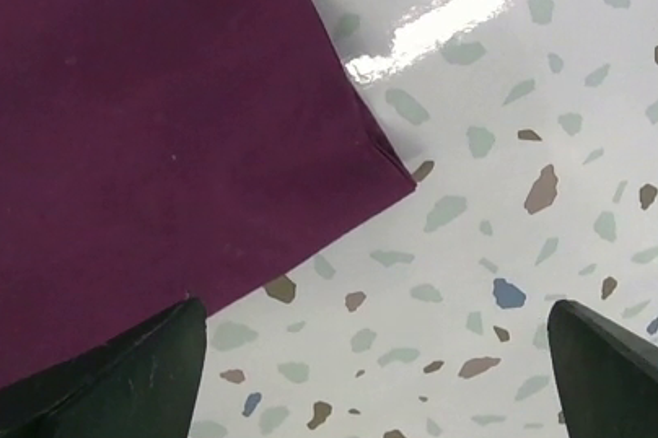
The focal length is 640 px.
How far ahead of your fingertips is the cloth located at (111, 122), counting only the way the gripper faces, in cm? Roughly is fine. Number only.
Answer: 9
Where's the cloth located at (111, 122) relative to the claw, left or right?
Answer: left
